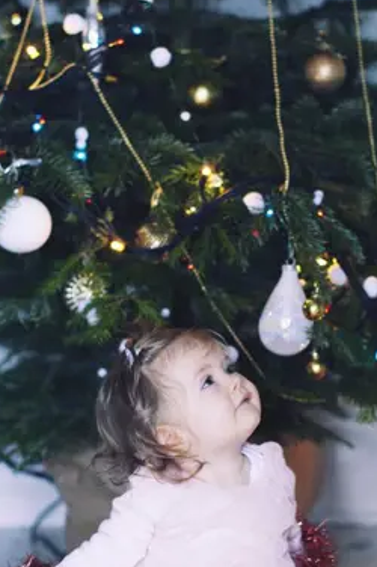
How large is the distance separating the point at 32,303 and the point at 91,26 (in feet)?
2.06

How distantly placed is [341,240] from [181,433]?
0.80 m

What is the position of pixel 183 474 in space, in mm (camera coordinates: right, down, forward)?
(-9, 322, 2055)

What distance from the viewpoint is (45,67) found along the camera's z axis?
2725mm

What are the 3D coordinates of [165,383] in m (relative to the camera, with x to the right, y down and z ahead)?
(-0.04, 0.17, 2.07)

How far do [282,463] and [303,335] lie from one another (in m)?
0.43

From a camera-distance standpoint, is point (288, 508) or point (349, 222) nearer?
point (288, 508)

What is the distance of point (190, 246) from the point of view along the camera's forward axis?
8.84ft

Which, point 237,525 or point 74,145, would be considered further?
point 74,145

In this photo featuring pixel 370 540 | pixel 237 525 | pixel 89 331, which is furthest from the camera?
pixel 370 540

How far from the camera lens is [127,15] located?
2.78 metres

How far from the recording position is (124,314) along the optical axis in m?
2.61

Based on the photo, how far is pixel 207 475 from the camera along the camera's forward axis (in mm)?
2065

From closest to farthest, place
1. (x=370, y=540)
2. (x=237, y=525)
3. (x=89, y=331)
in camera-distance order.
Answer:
1. (x=237, y=525)
2. (x=89, y=331)
3. (x=370, y=540)

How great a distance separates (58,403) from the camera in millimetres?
2830

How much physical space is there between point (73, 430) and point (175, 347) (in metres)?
0.83

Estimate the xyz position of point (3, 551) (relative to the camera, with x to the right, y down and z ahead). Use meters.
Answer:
(-0.48, 0.69, 3.16)

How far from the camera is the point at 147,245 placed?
268 cm

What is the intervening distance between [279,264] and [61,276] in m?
0.57

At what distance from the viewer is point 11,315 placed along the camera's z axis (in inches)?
108

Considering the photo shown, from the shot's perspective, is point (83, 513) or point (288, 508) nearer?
point (288, 508)

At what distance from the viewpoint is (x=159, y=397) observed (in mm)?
2068

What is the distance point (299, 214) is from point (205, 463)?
710 mm
